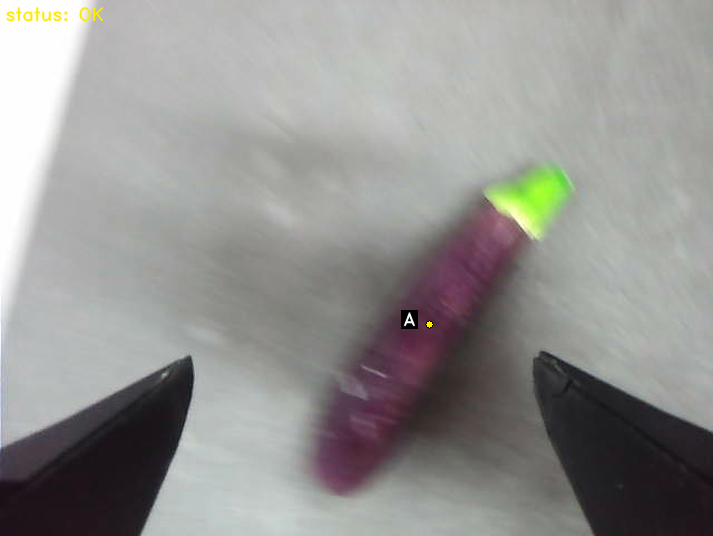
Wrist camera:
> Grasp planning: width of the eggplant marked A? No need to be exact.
0.03 m
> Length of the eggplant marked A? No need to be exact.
0.18 m
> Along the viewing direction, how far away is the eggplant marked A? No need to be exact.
0.23 m
